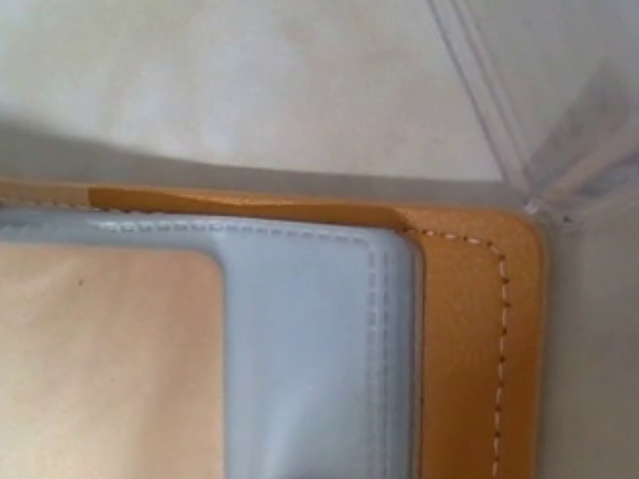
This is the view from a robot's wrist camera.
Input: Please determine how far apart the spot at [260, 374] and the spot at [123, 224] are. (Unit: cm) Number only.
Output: 2.3
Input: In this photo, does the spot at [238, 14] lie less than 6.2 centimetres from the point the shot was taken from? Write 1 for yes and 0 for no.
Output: 0
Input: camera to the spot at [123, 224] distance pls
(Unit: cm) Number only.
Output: 9.2
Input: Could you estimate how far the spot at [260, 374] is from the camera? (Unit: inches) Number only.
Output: 3.5
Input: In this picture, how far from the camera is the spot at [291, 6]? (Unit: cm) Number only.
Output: 9.2
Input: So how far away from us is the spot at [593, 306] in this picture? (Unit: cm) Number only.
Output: 8.0
